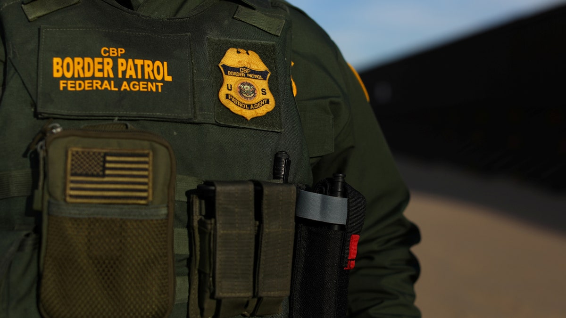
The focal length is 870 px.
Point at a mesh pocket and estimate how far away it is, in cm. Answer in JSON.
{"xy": [105, 268], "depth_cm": 74.6}
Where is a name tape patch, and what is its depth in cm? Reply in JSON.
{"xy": [114, 74], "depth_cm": 79.9}
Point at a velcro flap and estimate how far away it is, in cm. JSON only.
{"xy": [234, 240], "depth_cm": 77.4}
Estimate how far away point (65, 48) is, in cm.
79.8
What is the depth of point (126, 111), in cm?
79.0
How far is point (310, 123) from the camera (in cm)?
89.4
